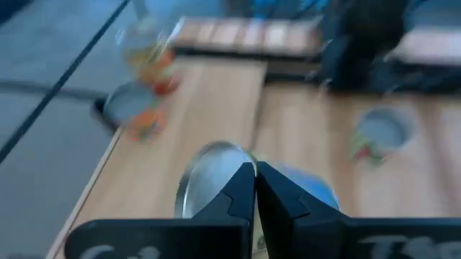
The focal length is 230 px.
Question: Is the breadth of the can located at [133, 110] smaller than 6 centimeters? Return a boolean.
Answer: False

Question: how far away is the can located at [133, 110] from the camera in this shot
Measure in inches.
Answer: 11.8 inches.

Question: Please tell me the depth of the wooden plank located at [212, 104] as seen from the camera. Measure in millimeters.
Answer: 368 millimeters.

